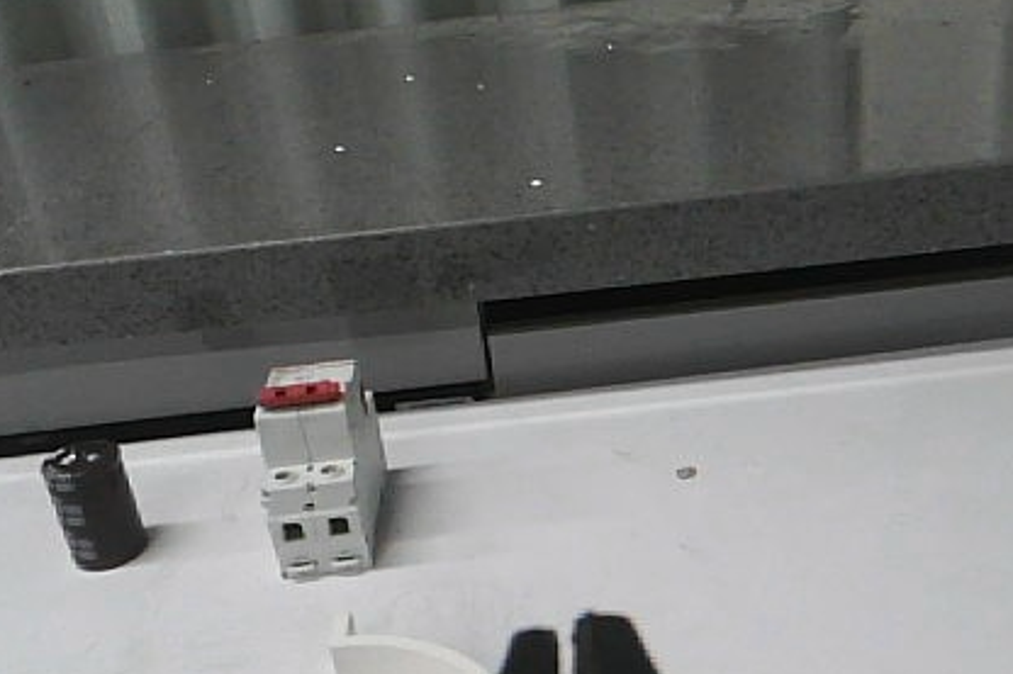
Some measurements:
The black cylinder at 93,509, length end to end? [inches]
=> That's around 2.1 in.
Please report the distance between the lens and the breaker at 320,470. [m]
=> That's 0.461 m.
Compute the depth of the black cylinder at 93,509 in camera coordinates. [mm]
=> Roughly 481 mm from the viewpoint.
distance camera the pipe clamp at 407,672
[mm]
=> About 397 mm.
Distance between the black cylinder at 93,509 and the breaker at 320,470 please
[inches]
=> It's about 3.8 in.
